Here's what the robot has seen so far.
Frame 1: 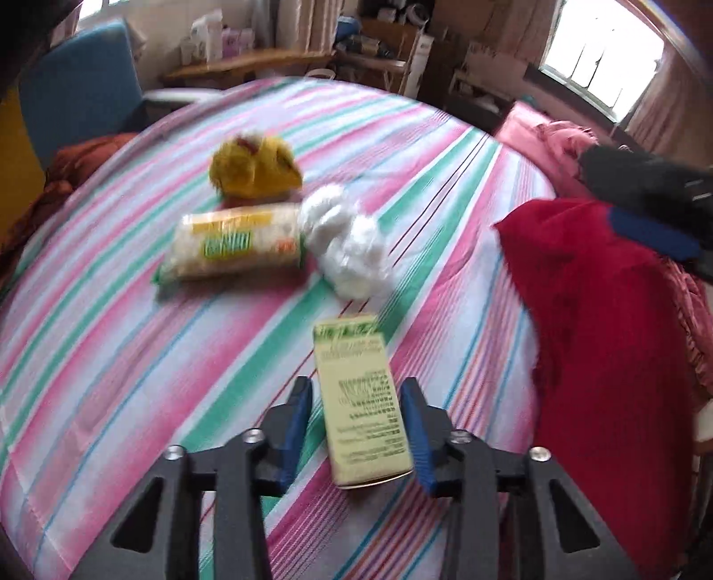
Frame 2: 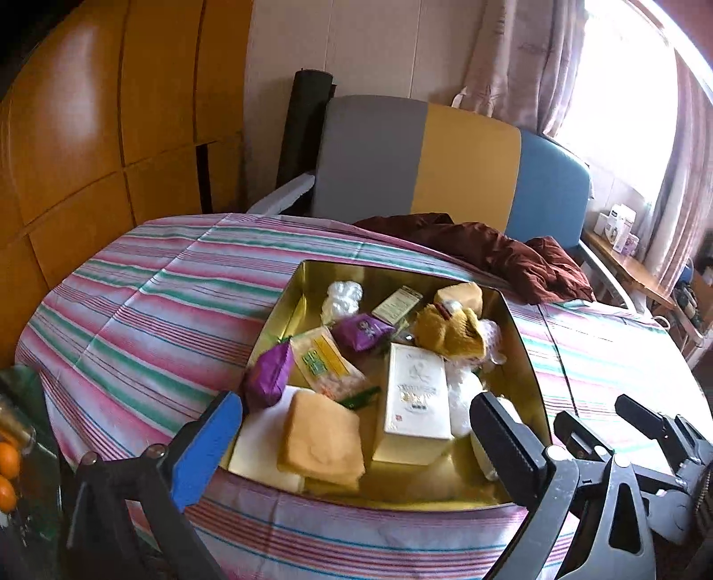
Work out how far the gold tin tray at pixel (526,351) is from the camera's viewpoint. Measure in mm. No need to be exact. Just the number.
259
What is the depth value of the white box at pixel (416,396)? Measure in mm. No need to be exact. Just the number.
207
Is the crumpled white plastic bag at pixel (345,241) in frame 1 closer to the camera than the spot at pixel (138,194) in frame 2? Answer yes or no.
yes
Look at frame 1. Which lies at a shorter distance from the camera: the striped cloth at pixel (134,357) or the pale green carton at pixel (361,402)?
pale green carton
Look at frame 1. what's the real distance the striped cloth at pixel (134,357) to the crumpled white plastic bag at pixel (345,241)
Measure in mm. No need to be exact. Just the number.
152
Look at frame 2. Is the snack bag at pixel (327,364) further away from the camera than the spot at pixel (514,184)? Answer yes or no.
no
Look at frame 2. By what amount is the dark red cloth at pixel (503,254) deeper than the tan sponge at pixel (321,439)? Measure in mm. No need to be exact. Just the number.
263
